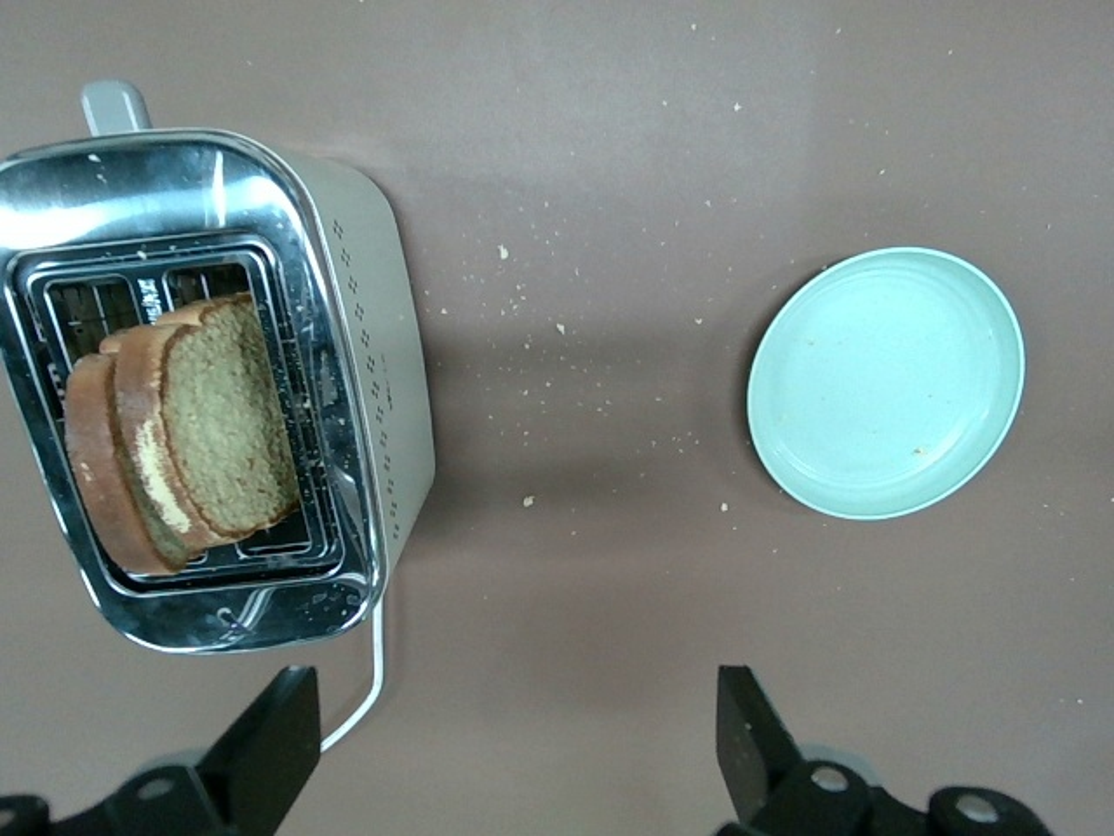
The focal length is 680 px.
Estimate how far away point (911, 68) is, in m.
0.438
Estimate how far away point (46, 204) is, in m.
0.277
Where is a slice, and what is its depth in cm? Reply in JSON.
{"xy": [133, 532], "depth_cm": 27.4}
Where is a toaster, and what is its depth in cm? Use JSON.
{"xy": [133, 222], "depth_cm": 28.0}
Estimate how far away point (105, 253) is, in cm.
28.5
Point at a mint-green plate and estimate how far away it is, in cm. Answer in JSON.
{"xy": [888, 375], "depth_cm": 49.3}
